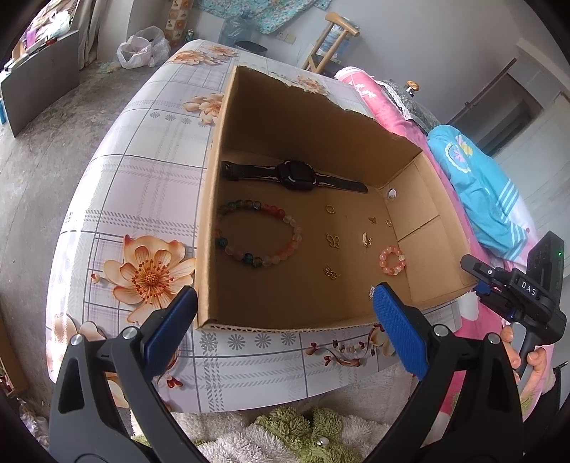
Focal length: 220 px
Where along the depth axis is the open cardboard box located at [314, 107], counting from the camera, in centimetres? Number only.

22.1

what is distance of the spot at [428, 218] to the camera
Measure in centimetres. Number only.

27.0

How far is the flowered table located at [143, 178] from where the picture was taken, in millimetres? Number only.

188

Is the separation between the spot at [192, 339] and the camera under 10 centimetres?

No

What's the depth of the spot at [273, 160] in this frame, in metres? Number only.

0.276

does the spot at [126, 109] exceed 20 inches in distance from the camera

No

